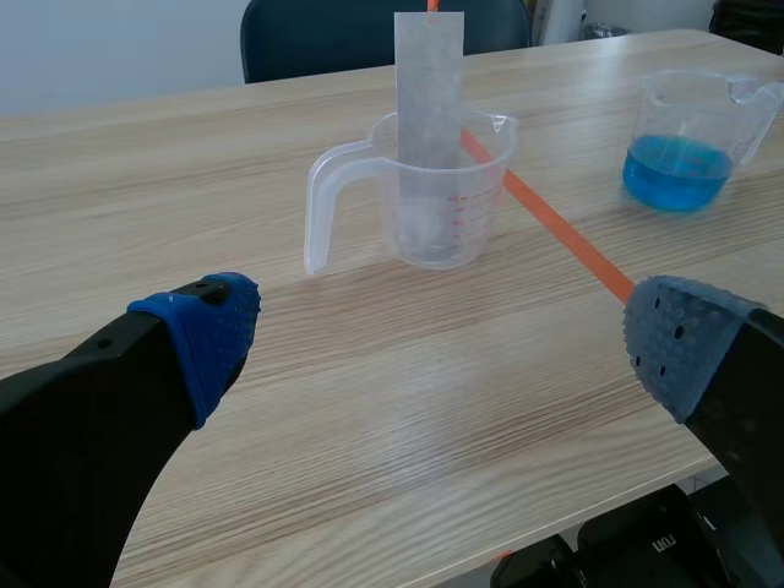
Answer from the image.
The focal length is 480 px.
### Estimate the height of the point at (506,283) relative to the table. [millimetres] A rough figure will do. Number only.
0

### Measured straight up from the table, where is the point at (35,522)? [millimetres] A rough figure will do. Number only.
159

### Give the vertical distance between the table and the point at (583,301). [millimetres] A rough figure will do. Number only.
0

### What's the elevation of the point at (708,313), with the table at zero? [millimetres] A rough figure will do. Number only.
159

